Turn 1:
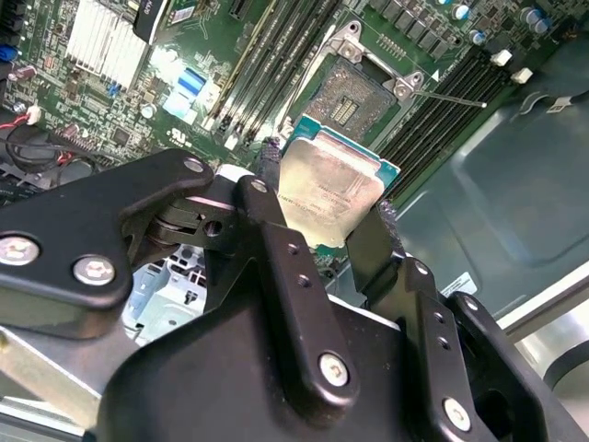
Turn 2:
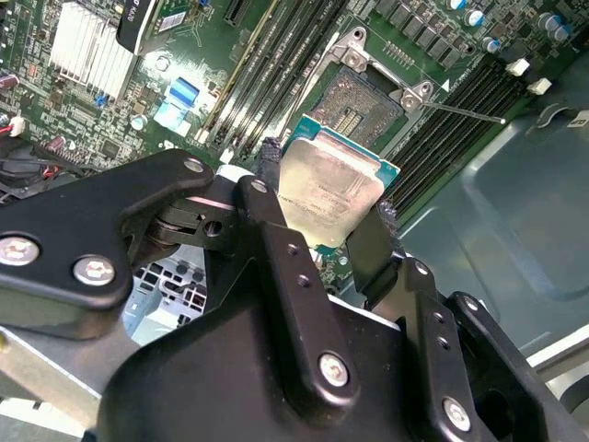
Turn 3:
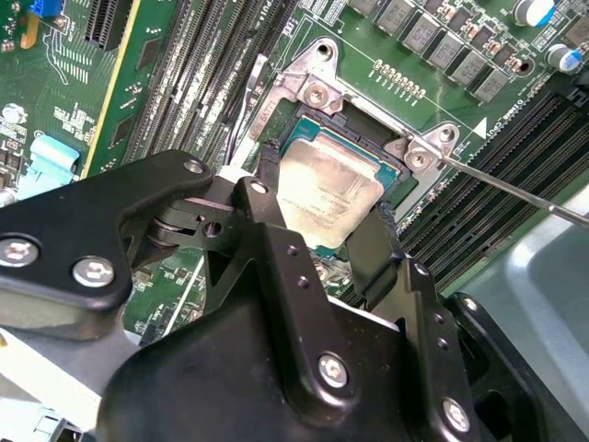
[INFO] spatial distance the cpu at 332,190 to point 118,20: 3.7 in.
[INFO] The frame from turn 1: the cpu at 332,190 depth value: 5.7 in.
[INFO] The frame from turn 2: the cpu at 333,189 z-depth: 5.7 in.
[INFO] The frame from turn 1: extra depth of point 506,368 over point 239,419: 1.5 in.
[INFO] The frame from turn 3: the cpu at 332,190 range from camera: 5.7 in.
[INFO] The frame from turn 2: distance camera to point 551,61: 8.8 in.
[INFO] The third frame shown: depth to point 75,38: 5.0 in.
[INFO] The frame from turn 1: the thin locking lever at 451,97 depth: 10.1 in.
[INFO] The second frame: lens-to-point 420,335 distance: 3.3 in.
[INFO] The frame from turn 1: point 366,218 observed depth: 6.0 in.
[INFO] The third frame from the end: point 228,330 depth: 2.6 in.
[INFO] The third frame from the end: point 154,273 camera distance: 12.8 in.
